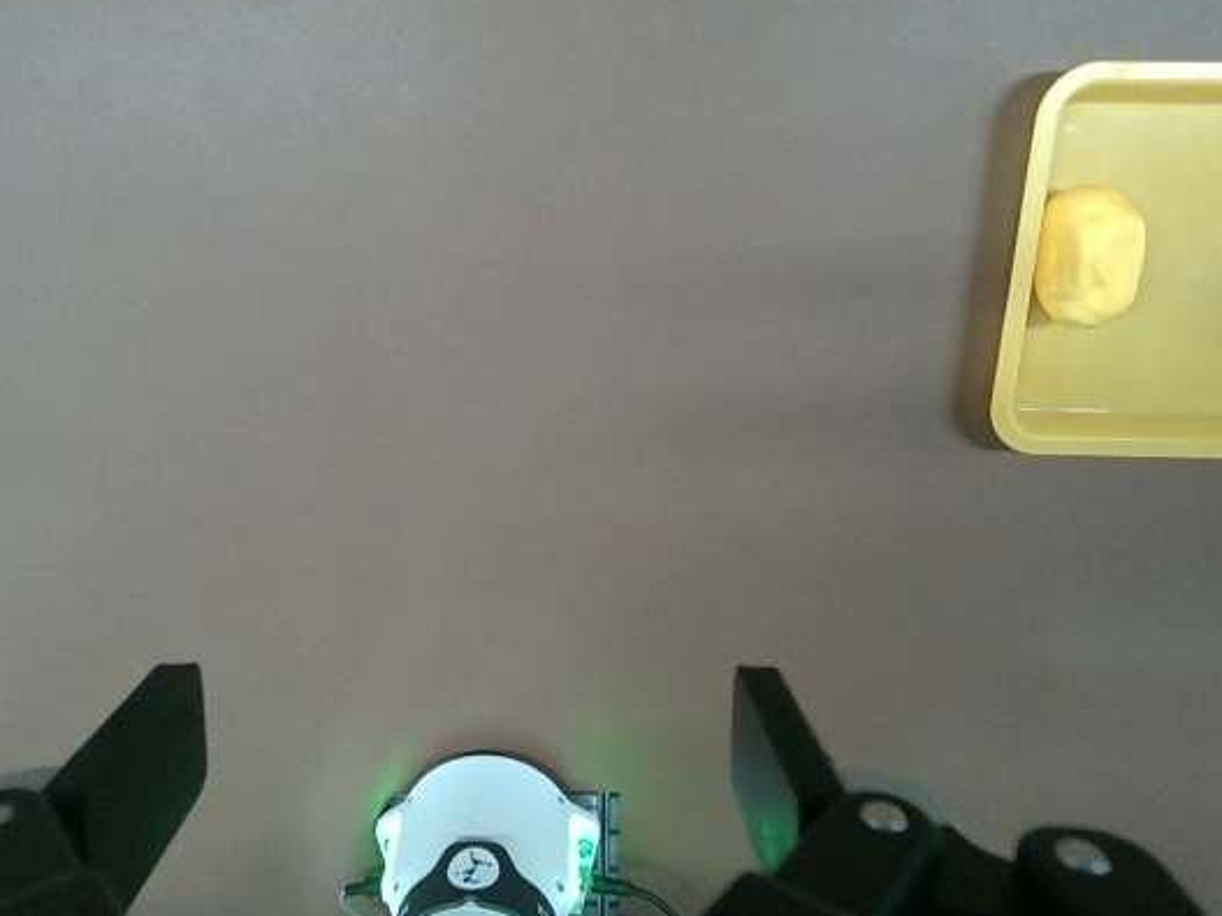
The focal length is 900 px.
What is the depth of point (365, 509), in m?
0.683
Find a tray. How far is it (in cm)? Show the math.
Location: (1123, 430)
Endpoints: (1122, 61), (1122, 455)
Apparent size = 455 - 61 = 394 px
Actual size ≈ 26.5 cm
Depth = focal length · actual size / apparent size = 900 · 26.5 / 394 = 60.5 cm
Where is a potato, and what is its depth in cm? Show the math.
Location: (1088, 256)
Endpoints: (1080, 326), (1100, 186)
Apparent size = √((1100 - 1080)² + (326 - 186)²) = 141 px
Actual size ≈ 9.2 cm
Depth = focal length · actual size / apparent size = 900 · 9.2 / 141 = 58.7 cm
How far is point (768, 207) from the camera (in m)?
0.614
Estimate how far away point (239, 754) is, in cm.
74.4
